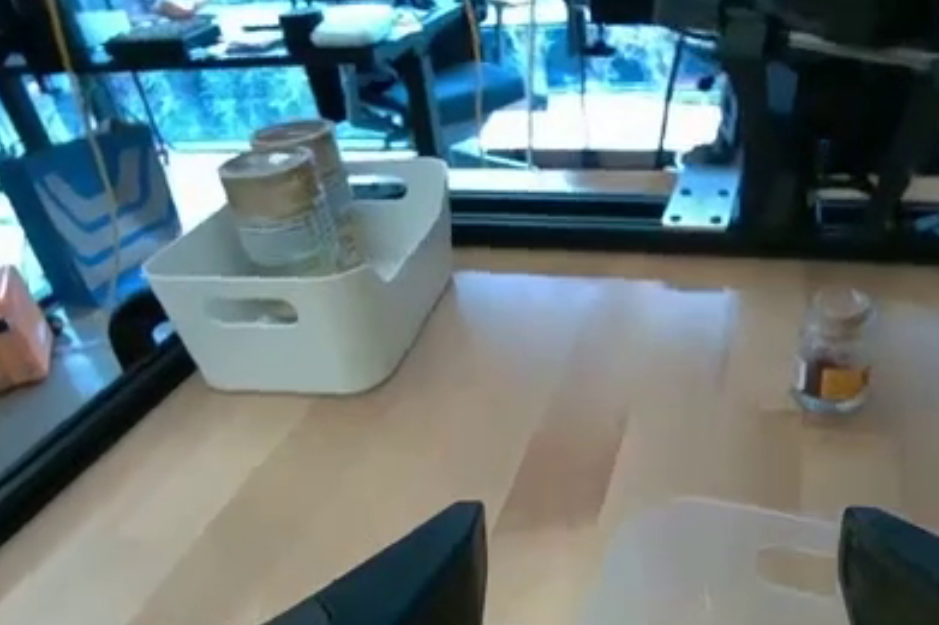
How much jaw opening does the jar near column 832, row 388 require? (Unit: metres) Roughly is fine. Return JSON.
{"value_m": 0.04}
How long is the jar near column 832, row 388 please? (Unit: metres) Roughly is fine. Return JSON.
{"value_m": 0.07}
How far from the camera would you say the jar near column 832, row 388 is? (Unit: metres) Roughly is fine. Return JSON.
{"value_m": 0.42}
